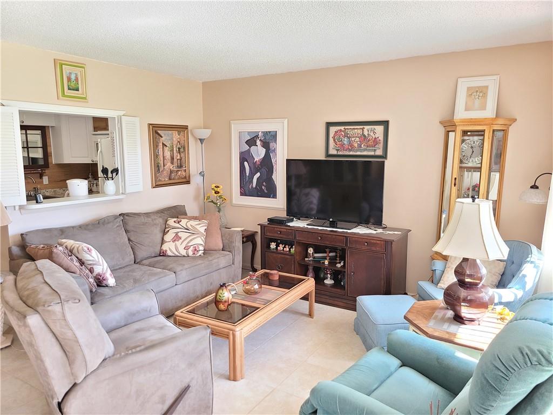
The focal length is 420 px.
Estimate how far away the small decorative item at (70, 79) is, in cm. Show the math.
Edges: (71, 61), (71, 99)
Real size ≈ 37.2 cm
Size in pixels = 99 - 61 = 38 px
Distance = focal length * real size / size in pixels = 420 * 37.2 / 38 = 411.2 cm
